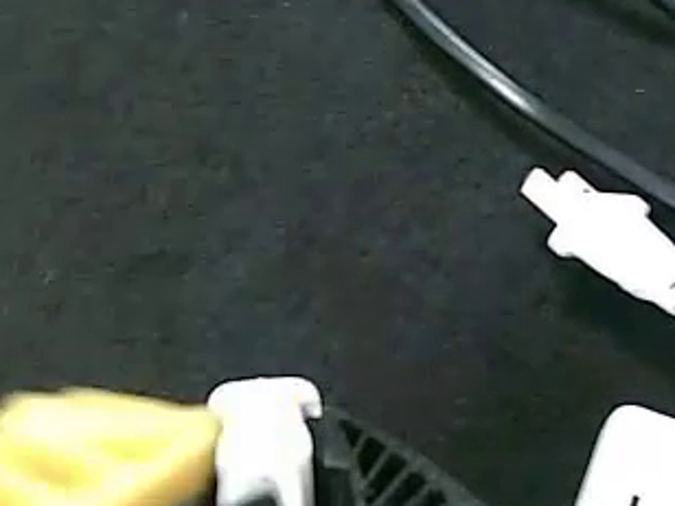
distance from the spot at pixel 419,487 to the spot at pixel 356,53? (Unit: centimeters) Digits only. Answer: 15.0
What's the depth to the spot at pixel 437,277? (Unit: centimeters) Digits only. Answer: 22.0
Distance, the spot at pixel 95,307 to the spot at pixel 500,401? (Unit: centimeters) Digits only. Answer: 9.5
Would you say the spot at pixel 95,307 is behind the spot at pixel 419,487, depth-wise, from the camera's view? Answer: yes
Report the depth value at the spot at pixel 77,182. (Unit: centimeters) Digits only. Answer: 24.1
